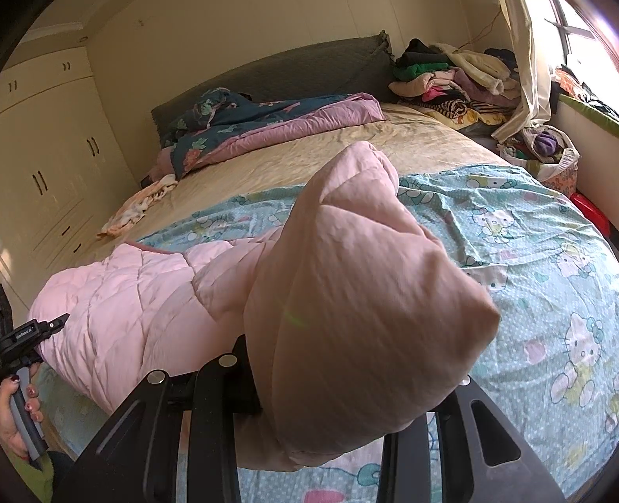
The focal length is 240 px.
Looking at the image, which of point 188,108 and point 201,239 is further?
point 188,108

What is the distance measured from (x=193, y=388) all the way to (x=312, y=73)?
199.1 centimetres

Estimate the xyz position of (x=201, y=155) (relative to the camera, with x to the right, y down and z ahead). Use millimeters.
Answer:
(-590, -524, 1149)

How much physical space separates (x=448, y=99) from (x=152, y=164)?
2.746 metres

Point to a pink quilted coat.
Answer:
[130,296]

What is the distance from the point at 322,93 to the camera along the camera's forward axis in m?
1.547

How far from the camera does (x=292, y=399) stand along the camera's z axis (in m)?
0.055

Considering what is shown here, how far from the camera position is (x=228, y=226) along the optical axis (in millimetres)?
535

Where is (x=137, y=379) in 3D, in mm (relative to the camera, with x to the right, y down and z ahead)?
(-112, 82, 110)

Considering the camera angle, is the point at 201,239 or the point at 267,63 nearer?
the point at 201,239

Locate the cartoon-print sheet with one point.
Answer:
(546,273)

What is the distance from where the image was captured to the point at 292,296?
6.3 centimetres

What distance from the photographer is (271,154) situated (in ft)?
3.210

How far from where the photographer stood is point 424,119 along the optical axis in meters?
0.891

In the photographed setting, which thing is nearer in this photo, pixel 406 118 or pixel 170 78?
pixel 406 118

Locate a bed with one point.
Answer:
(311,155)

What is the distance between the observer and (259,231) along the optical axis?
49.1 centimetres

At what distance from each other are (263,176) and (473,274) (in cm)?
69.0

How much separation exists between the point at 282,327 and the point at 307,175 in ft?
2.112

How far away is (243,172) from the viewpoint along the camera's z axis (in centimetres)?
88.0
